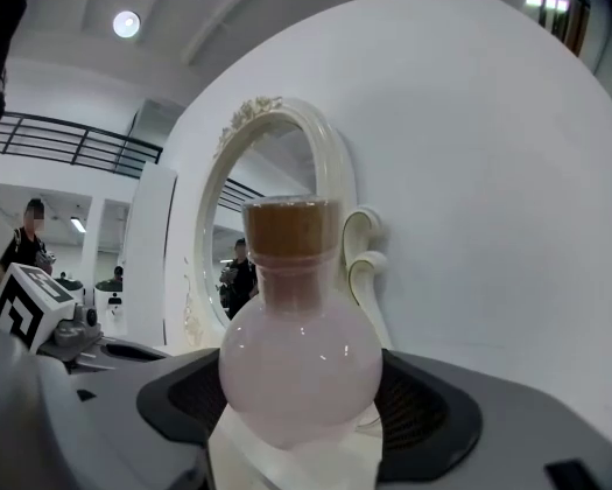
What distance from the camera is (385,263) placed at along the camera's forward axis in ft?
0.722

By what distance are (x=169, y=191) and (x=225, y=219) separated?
3.066 ft

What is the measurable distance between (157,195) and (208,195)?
84.1 cm

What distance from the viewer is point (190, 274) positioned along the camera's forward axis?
50.5 centimetres

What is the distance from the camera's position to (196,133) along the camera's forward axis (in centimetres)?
101.2

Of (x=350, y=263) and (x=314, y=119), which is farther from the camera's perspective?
(x=314, y=119)

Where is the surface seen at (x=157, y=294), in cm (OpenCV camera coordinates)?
(-95.4, 29.8, 90.5)

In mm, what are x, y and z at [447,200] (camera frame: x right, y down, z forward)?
(186, -63, 198)

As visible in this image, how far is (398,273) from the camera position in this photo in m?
0.221

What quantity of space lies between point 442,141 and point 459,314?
23.9cm

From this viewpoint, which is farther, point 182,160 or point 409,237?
point 182,160

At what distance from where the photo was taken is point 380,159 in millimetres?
258

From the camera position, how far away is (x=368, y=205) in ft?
0.852

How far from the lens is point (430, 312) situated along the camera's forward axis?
0.187m

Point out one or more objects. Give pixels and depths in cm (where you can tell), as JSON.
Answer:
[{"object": "round pale-pink flask", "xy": [299, 362], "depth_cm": 5.4}, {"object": "cork stopper", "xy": [287, 231]}]

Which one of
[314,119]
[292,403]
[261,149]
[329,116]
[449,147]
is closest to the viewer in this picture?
[292,403]

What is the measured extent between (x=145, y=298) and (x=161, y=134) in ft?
13.909

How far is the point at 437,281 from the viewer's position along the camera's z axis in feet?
0.624
